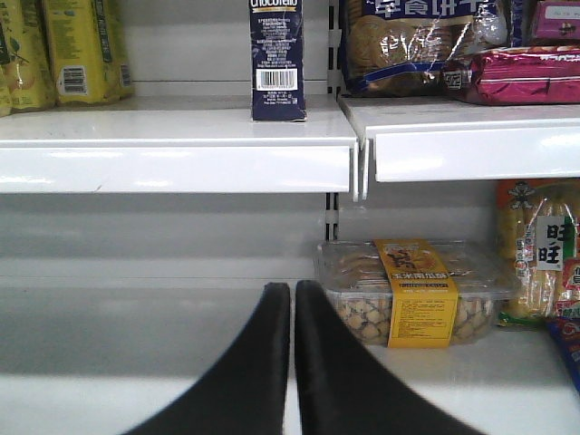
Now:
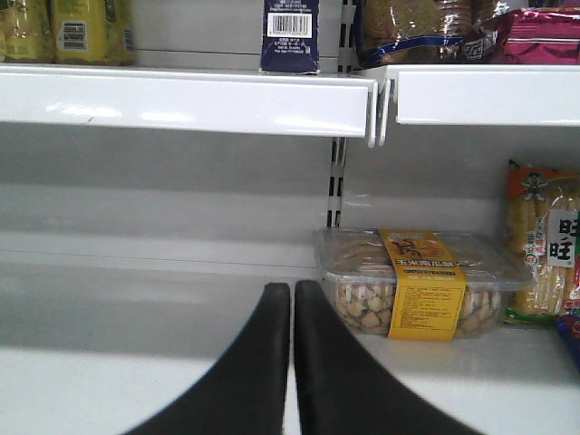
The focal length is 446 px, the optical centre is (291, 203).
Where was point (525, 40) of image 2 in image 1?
[497, 80]
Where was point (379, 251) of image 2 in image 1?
[375, 264]
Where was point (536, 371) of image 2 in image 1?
[529, 373]
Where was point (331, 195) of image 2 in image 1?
[328, 209]
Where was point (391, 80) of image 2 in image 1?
[370, 139]
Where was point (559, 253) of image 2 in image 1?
[548, 257]
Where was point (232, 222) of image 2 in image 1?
[234, 240]
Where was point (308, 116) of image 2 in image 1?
[297, 175]
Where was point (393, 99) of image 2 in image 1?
[373, 156]
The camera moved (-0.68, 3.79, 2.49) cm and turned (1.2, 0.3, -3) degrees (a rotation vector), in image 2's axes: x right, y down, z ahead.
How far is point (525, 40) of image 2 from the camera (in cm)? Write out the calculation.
Match in image 1: (497, 80)
Lens distortion: small
Corrected for the turn = (497, 80) rotated by (-1.2, -0.3, 3) degrees = (499, 101)
Disparity in y = 101 - 40 = 61 px
Pixels from centre = 101 - 203 = -102 px
Depth = (focal length * move down - pixels from centre * move ahead) / disparity = (446 * 3.79 - (-102) * 2.49) / 61 = (1690.34 - (-253.98)) / 61 = 1944.32 / 61 = 31.9 cm
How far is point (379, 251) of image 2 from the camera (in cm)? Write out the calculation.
Match in image 1: (375, 264)
Lens distortion: small
Corrected for the turn = (375, 264) rotated by (-1.2, -0.3, 3) degrees = (369, 278)
Disparity in y = 278 - 251 = 27 px
Pixels from centre = 278 - 203 = 75 px
Depth = (focal length * move down - pixels from centre * move ahead) / disparity = (446 * 3.79 - 75 * 2.49) / 27 = (1690.34 - 186.75) / 27 = 1503.59 / 27 = 55.7 cm
